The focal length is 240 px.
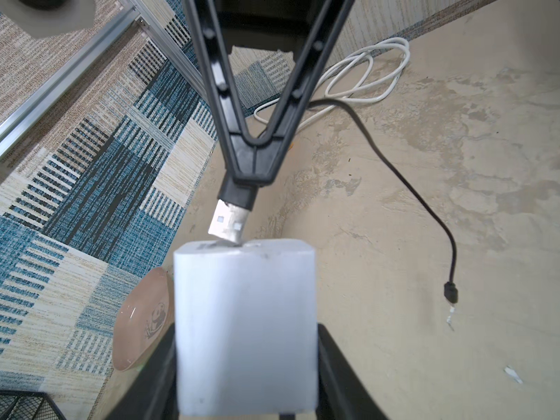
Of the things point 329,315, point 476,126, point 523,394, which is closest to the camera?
point 523,394

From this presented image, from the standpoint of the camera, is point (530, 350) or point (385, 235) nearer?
point (530, 350)

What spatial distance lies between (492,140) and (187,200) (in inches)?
25.14

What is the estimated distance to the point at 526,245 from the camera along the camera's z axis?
0.249 m

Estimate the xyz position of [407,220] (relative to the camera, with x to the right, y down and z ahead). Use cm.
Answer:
(15.4, 1.2, 31.3)

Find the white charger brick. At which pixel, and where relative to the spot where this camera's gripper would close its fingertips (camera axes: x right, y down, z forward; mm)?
(244, 328), offset (1, -14, -23)

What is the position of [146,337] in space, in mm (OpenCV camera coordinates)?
(-237, 211, 393)

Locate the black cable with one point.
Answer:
(396,170)

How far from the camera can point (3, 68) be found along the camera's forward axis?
383 mm

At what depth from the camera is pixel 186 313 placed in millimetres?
69

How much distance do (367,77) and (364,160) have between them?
21.1cm

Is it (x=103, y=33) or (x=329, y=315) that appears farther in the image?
(x=103, y=33)

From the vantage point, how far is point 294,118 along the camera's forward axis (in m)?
0.080

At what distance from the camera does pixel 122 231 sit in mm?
524

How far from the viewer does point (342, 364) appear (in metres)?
0.076

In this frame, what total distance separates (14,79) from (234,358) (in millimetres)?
669

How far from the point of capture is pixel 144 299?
0.446 meters

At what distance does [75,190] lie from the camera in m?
0.459

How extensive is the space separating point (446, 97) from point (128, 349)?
63.3 centimetres
